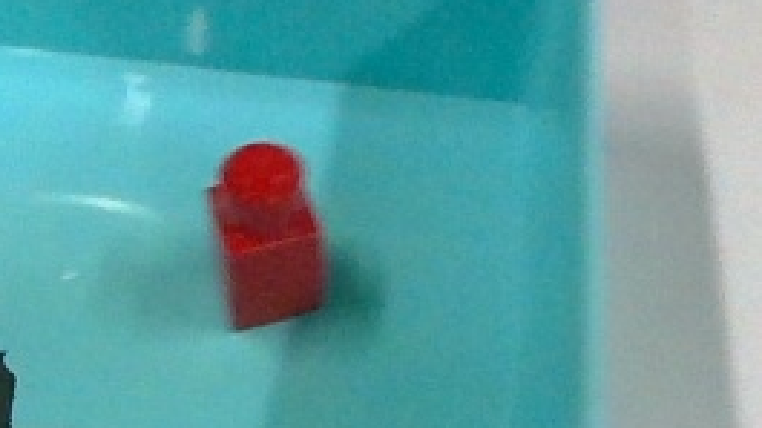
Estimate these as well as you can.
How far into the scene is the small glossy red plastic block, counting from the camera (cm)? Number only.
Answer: 35.5
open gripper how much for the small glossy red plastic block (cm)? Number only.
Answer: 3.1
